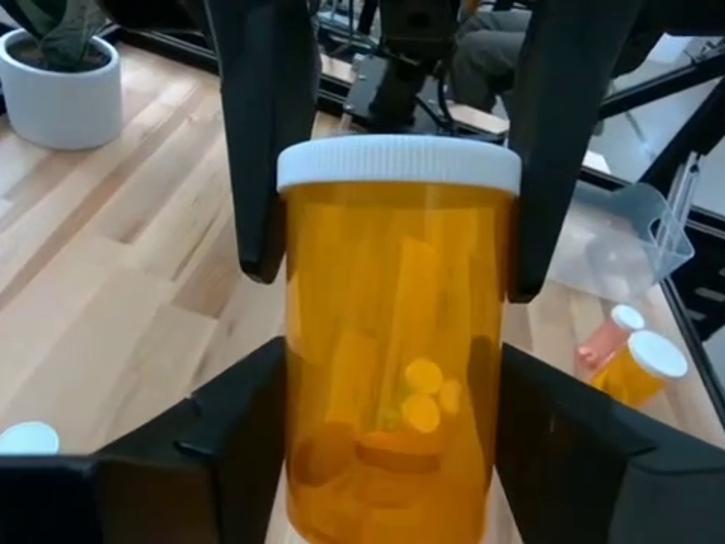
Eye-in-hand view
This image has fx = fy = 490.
What's the camera depth reading for the spot at pixel [653, 402]? Tell me briefly.
Looks like 0.451 metres.

What's the camera's distance to the spot at pixel [111, 363]? Tell me briefly.
Depth: 0.324 metres.

Find the depth of the round white cap at [399, 162]. Tell me briefly.
Roughly 0.076 metres.

What's the depth to the spot at pixel [129, 428]? Tell me briefly.
Estimated at 0.298 metres.

Estimate the distance between the camera and the spot at pixel [518, 457]. Tell me briefly.
0.083 metres or so.

